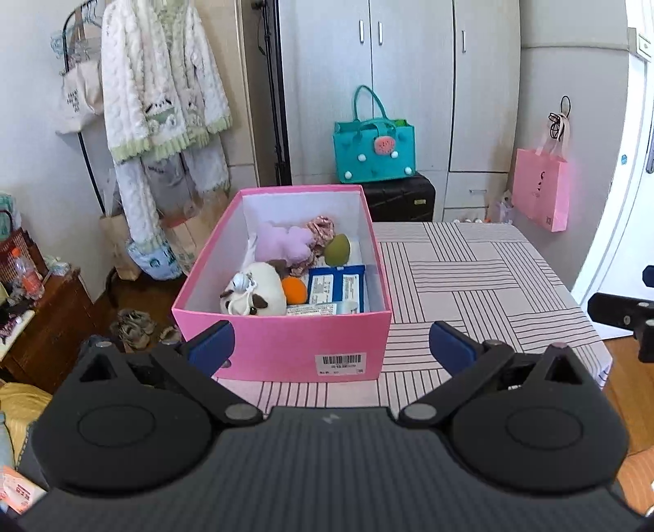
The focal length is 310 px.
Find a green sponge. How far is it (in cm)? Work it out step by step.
Position in the image: (337, 249)
Endpoints: (323, 250), (350, 250)
Size in pixels = 350 − 323 = 27 px
Physical size ≈ 4.0 cm
Depth = focal length × physical size ÷ size in pixels = 310 × 4.0 ÷ 27 = 45.9 cm
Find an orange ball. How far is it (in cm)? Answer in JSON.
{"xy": [294, 289], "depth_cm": 37.4}
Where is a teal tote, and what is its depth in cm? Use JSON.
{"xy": [374, 152], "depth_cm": 98.8}
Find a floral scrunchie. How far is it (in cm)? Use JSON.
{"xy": [321, 227], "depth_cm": 46.1}
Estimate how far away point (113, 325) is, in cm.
109.7
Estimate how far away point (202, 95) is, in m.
0.957
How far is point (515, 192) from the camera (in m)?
1.069
